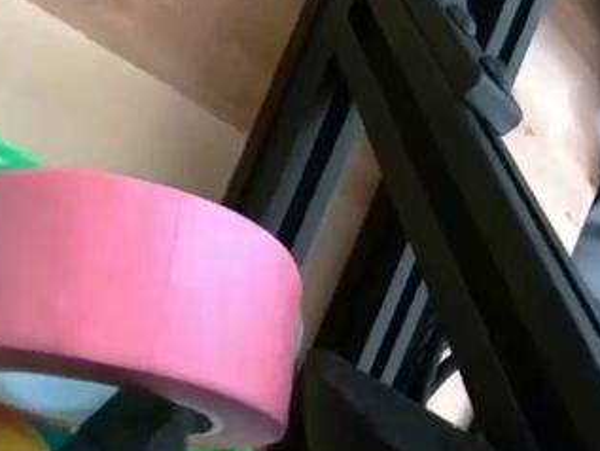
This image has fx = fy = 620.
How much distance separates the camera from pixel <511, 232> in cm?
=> 11.1
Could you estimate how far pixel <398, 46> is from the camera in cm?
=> 14.8
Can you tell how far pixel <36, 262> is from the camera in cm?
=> 6.9
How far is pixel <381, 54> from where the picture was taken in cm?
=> 15.4
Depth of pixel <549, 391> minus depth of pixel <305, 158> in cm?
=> -6.8
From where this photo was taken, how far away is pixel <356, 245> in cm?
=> 20.0
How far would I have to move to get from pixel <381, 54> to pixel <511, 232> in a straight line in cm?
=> 6.2
